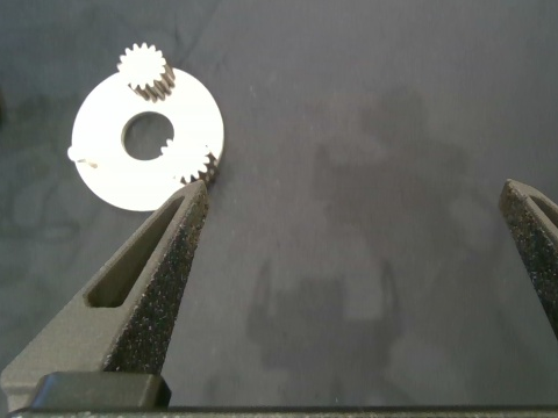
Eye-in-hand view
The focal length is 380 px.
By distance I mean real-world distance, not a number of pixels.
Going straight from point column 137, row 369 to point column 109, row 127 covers 13.0 inches.
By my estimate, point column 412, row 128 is 13.5 inches from the camera.
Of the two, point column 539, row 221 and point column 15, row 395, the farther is point column 539, row 221.
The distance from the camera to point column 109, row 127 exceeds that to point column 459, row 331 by 2.2 inches.
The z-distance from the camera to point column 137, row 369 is 3.2 inches.
